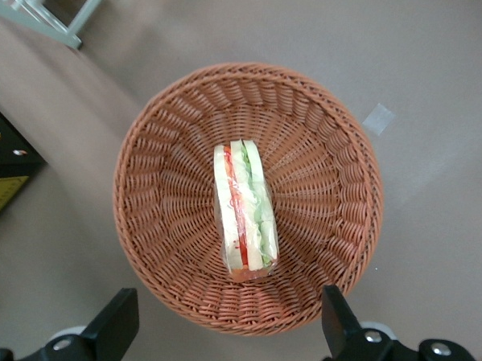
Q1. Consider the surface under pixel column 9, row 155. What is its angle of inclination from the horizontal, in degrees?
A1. 90 deg

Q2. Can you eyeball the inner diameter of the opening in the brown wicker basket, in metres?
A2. 0.27 metres

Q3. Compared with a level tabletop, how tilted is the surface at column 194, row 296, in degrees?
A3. 62 deg

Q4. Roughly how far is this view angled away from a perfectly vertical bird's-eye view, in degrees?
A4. 11 deg

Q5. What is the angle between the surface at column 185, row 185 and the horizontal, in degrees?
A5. 6 deg

